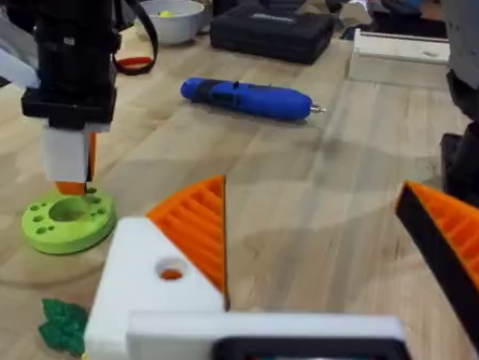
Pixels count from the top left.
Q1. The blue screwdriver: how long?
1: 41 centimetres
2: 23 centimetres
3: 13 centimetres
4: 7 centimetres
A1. 2

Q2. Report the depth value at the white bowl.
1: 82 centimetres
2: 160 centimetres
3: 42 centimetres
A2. 1

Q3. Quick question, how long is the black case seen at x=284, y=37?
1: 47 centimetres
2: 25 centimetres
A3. 2

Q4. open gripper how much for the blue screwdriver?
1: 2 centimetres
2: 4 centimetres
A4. 2

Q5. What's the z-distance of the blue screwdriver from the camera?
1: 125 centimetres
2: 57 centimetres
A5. 2

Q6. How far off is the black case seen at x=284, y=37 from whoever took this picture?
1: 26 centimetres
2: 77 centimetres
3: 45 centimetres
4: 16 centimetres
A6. 2

